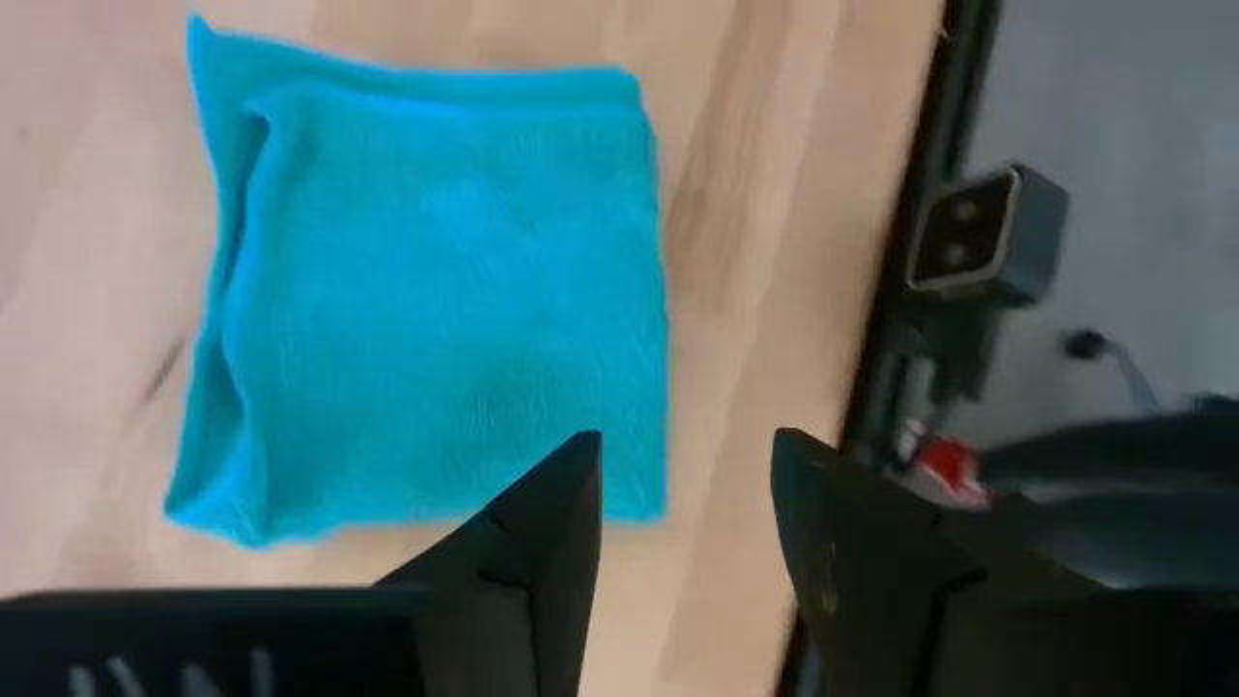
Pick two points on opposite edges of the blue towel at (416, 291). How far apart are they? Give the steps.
True size ≈ 14.6 cm
Endpoints: (209, 281), (665, 303)
Apparent size = √((665 − 209)² + (303 − 281)²) = 457 px
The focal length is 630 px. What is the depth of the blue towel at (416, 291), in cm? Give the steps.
Distance from the camera = focal length × true size / apparent size = 630 × 14.6 / 457 = 20.1 cm
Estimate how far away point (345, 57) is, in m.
0.217
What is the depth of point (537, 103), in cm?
21.9
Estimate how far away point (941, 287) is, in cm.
23.6
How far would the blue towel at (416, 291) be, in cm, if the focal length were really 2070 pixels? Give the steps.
Distance from the camera = focal length × true size / apparent size = 2070 × 14.6 / 457 = 66.1 cm
